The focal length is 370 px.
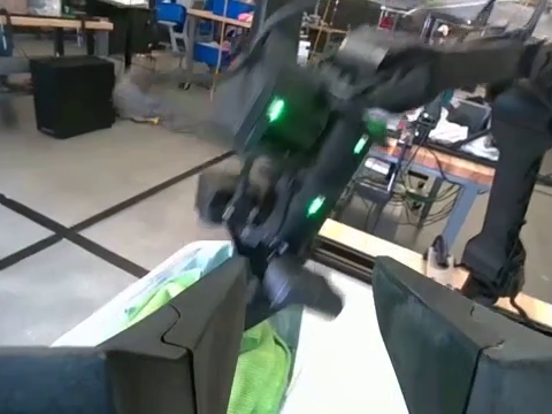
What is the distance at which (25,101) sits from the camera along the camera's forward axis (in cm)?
349.2

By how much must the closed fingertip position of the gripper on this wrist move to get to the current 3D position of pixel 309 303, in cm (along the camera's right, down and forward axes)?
(1.2, 4.4, 13.8)

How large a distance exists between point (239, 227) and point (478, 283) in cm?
51.0

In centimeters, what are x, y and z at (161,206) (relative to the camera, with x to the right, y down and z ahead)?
(-74.4, -0.3, 243.4)

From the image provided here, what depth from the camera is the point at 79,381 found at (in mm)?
35

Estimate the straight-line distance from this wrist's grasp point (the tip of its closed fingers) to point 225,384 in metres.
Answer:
0.040

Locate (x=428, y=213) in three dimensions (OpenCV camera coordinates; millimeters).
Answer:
(1151, 48, 2795)

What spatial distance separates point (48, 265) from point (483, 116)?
2359 mm

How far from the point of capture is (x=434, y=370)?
0.238ft

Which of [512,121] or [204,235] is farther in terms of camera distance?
[204,235]

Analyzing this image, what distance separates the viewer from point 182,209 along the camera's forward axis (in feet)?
8.050

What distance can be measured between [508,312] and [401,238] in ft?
6.477

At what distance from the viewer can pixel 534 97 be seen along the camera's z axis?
395mm

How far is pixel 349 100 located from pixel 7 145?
3.248 meters

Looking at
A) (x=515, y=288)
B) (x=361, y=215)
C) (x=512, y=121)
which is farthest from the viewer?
(x=361, y=215)

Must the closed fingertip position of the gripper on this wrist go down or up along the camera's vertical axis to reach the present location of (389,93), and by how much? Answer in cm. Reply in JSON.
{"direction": "up", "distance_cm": 9.8}

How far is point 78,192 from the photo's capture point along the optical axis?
7.865 ft

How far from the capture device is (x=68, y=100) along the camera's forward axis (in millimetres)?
2973

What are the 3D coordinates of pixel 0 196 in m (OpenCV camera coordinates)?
(-1.625, -0.064, 2.193)

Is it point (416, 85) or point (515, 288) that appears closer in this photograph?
point (416, 85)

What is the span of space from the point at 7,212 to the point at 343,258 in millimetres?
2119

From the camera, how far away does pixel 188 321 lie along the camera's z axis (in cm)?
6.6

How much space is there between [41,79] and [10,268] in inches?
70.53

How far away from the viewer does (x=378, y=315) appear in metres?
0.100

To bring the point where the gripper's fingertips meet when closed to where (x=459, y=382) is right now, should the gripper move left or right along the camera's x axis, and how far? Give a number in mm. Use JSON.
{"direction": "right", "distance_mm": 21}

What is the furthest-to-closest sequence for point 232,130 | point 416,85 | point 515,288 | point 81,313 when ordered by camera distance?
point 81,313 → point 515,288 → point 416,85 → point 232,130
